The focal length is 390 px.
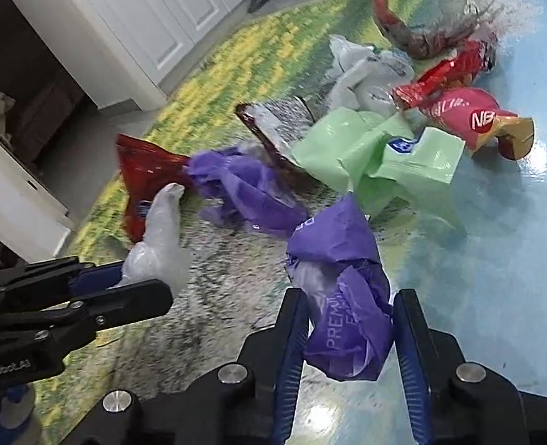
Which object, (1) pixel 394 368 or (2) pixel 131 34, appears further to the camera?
(2) pixel 131 34

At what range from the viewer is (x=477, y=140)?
0.166 metres

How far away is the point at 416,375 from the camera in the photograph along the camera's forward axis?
0.271 ft

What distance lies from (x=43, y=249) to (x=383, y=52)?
5.240 ft

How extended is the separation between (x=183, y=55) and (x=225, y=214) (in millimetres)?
2039

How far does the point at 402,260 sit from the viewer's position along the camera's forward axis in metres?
0.182

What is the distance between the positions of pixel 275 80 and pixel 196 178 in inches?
6.80

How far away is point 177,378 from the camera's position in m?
0.220

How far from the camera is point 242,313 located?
22.1 centimetres

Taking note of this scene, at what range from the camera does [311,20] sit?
0.427 meters

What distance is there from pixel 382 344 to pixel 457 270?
7.8 cm

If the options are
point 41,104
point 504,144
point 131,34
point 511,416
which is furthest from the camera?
point 41,104

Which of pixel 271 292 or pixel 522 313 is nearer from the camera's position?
pixel 522 313

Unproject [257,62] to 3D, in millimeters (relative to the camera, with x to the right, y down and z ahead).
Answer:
(-24, -185, 426)

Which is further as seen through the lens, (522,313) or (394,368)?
(394,368)

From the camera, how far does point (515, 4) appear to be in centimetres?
24.6

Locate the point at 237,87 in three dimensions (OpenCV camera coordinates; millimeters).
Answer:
(-44, -148, 410)

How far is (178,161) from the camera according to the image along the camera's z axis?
0.281m

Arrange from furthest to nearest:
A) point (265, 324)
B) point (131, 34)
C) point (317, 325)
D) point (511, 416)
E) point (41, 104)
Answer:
point (41, 104), point (131, 34), point (265, 324), point (317, 325), point (511, 416)

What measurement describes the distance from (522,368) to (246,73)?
0.401 metres

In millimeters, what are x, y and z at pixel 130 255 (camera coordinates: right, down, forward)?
(-80, 18, 203)

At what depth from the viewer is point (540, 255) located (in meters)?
0.141

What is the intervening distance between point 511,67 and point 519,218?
127 mm
